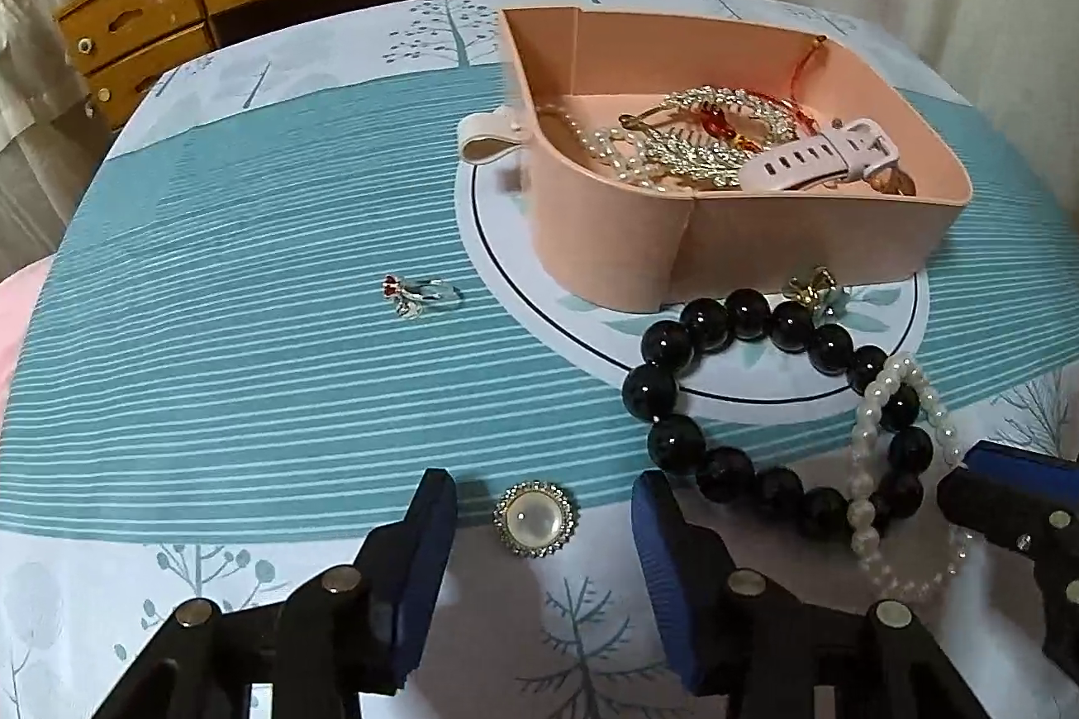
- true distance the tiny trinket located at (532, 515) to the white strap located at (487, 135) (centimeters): 11.9
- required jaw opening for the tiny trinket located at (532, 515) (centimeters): 2.0
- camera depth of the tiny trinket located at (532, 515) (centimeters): 12.5
